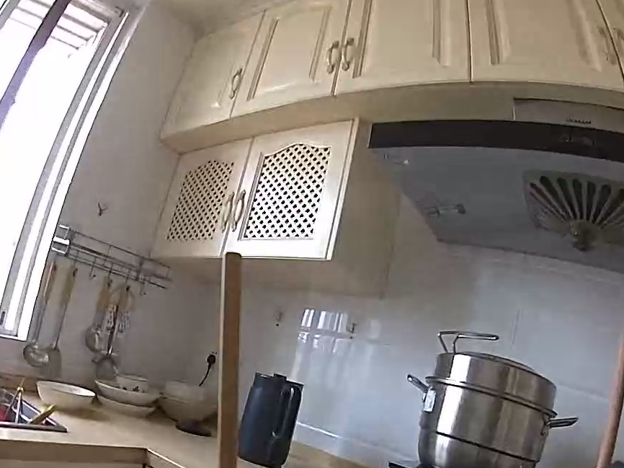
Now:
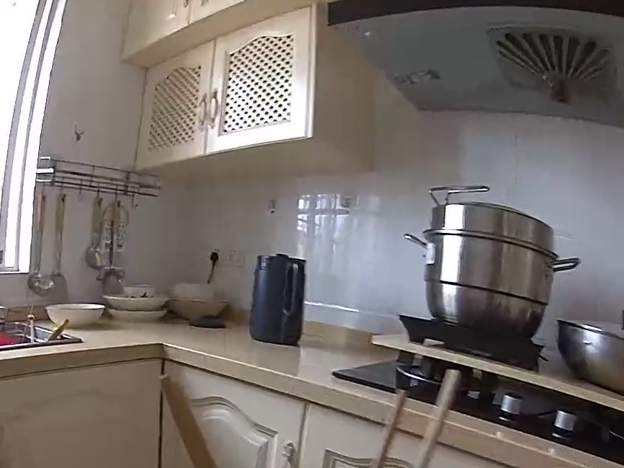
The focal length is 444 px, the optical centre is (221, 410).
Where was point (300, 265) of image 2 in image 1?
[297, 389]
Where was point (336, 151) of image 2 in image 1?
[350, 274]
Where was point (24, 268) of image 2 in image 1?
[22, 335]
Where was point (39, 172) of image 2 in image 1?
[55, 240]
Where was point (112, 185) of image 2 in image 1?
[125, 269]
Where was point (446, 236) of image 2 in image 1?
[449, 386]
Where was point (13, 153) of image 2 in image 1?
[34, 212]
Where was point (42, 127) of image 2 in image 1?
[67, 192]
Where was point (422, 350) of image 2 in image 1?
out of view
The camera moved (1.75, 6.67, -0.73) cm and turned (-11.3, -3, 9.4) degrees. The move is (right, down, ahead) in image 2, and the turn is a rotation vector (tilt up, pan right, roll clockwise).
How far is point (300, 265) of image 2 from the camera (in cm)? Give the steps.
Match in image 1: (297, 389)
Lens distortion: too large to triangulate
Depth by eye ~ 110.8 cm
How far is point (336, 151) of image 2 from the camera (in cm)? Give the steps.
Match in image 1: (350, 274)
Lens distortion: too large to triangulate
Depth by eye ~ 102.0 cm
